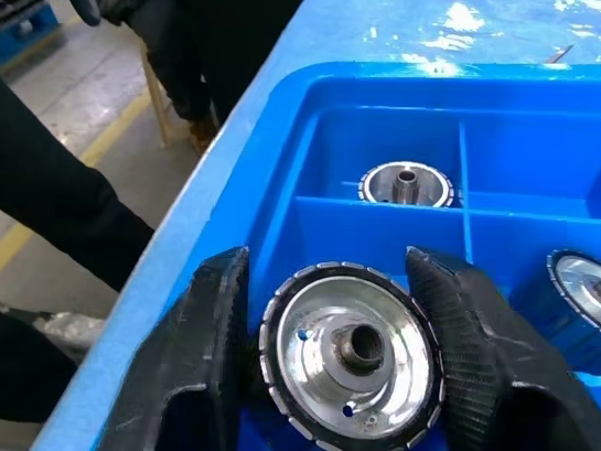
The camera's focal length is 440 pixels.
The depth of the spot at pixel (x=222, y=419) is 6.1cm.
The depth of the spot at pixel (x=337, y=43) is 32.5cm.
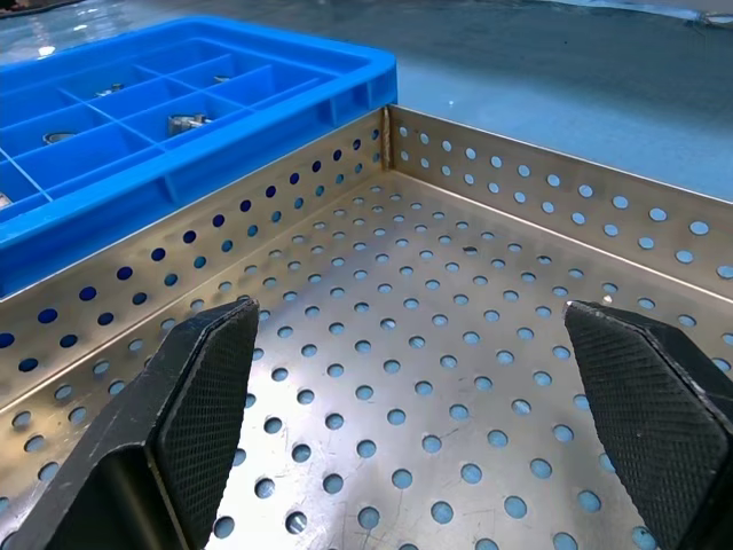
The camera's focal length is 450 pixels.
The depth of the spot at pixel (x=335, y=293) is 20.3cm.
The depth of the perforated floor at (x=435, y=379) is 16.4cm.
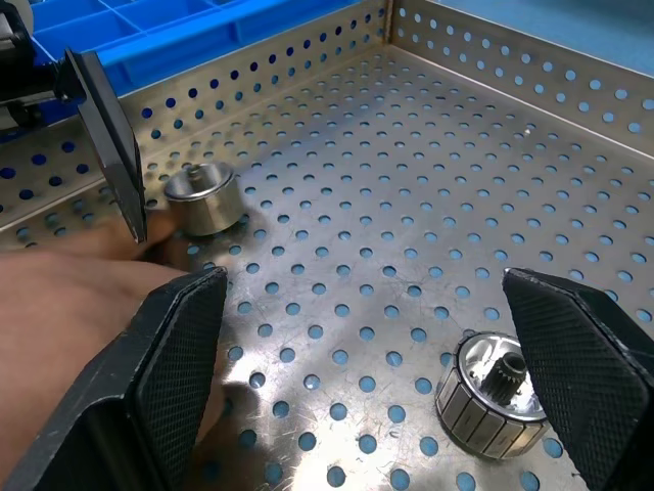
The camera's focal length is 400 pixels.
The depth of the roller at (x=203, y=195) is 18.6cm.
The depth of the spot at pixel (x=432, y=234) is 20.5cm.
